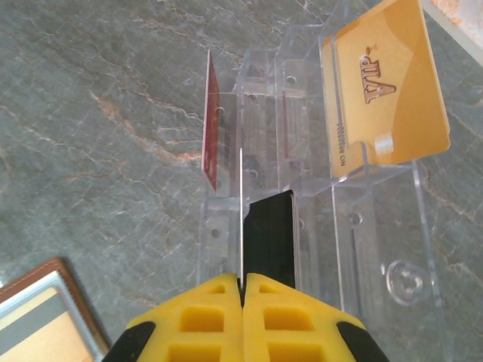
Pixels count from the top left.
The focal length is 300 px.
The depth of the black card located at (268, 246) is fifteen centimetres.
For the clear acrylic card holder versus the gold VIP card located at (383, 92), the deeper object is the clear acrylic card holder.
